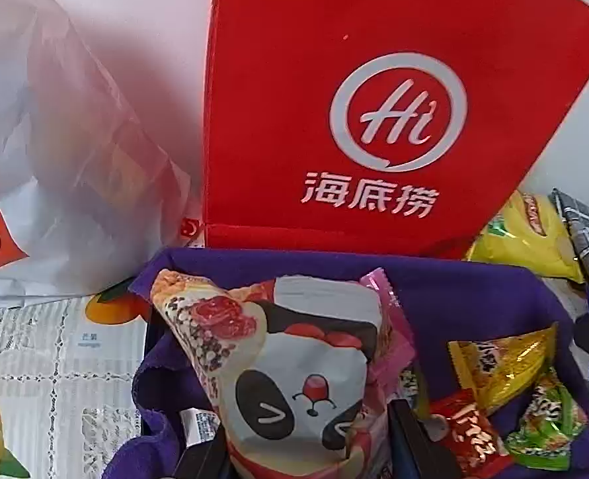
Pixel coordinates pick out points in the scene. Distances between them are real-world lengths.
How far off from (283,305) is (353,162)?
0.178 metres

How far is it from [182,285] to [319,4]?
155mm

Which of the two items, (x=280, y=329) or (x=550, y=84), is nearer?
(x=280, y=329)

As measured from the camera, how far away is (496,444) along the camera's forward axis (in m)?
0.232

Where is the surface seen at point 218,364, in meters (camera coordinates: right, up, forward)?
(-0.017, -0.028, 0.087)

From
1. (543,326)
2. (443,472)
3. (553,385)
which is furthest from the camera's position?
(543,326)

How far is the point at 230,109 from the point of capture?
222mm

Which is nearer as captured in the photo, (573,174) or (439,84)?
(439,84)

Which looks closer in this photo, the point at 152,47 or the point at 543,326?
the point at 152,47

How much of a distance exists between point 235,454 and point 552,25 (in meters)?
0.258

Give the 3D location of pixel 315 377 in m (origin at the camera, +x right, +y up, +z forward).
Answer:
(0.005, -0.031, 0.087)

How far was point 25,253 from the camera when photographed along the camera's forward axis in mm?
213

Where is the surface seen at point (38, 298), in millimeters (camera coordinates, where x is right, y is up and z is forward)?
(-201, -37, 271)

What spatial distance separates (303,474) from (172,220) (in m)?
0.261

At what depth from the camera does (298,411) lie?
0.085 meters

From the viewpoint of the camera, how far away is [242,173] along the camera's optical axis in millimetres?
259

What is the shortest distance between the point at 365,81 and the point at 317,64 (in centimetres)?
2.9

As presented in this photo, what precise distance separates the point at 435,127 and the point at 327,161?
2.83 inches

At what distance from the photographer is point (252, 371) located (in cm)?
8.6

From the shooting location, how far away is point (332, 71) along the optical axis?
0.211m

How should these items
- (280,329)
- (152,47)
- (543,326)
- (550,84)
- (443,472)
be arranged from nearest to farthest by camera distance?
1. (443,472)
2. (280,329)
3. (550,84)
4. (152,47)
5. (543,326)

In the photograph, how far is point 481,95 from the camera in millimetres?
220

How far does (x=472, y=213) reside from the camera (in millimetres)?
296
